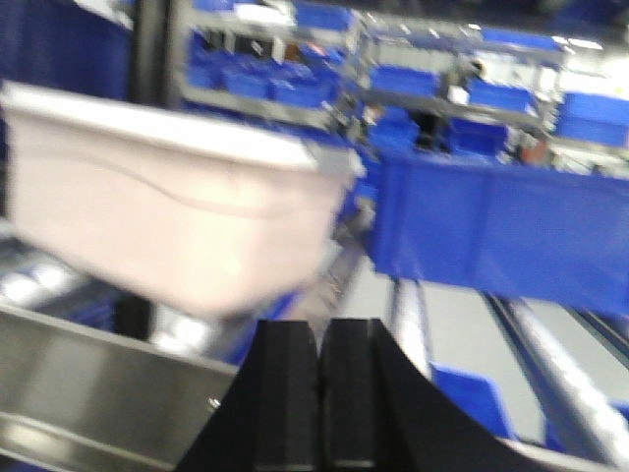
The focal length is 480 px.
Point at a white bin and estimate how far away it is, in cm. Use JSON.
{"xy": [167, 201], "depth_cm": 35.9}
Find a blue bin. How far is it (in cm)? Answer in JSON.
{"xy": [501, 230], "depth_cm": 62.0}
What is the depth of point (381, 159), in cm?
62.7
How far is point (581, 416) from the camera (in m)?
0.379
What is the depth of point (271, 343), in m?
0.102
